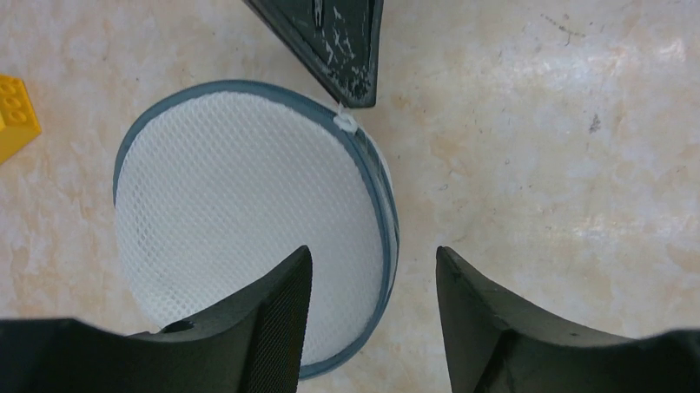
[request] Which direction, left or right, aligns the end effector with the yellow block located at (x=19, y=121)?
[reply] left
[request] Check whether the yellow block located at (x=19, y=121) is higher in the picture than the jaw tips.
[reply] yes
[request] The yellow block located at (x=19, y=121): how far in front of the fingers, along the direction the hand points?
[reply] roughly 22.2 cm
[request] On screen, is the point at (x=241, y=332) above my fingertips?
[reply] no
